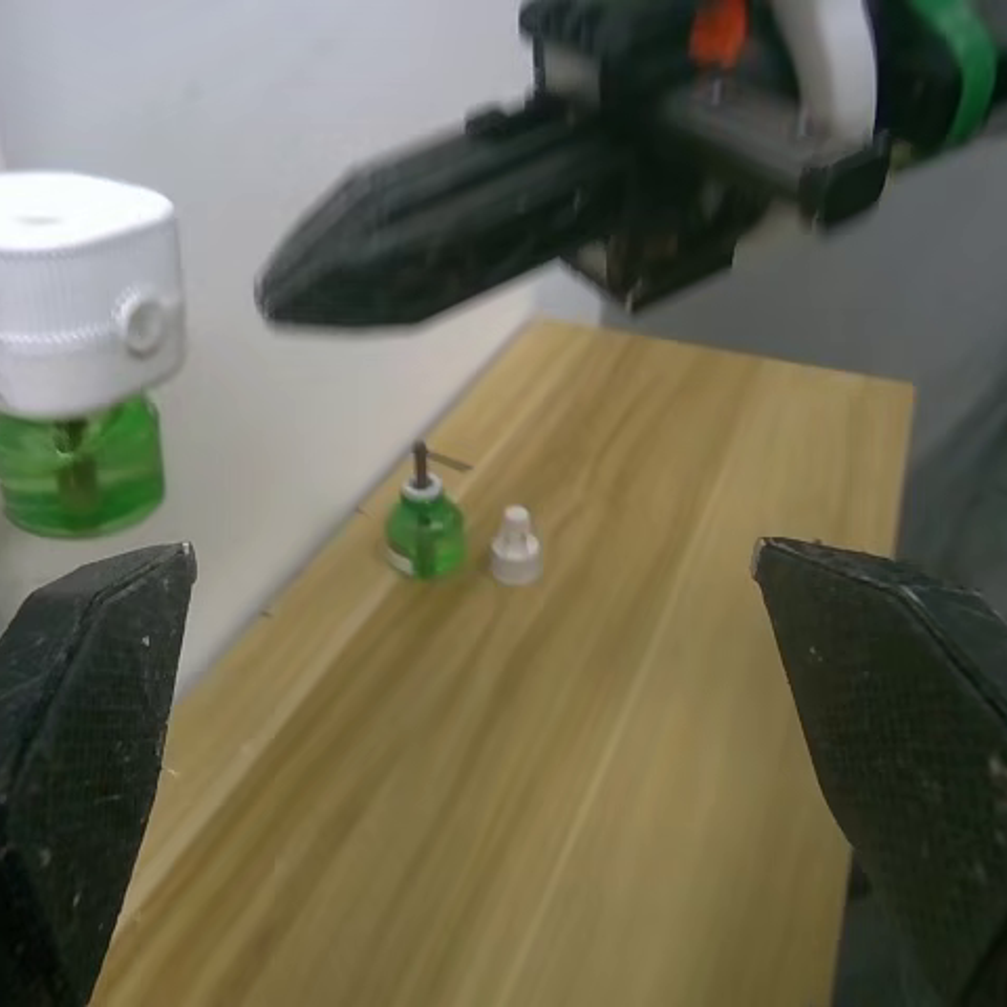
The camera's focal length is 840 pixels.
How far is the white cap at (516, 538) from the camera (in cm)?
46.2
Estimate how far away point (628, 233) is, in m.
0.164
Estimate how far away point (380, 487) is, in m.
0.527
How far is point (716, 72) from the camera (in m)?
0.148
